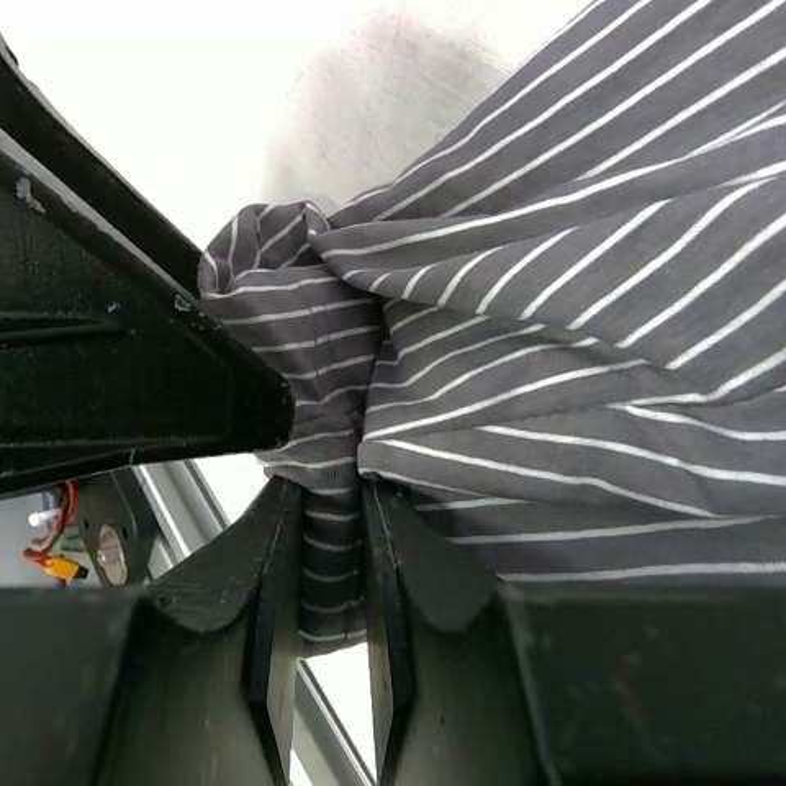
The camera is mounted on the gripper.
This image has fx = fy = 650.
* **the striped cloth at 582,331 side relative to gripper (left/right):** right
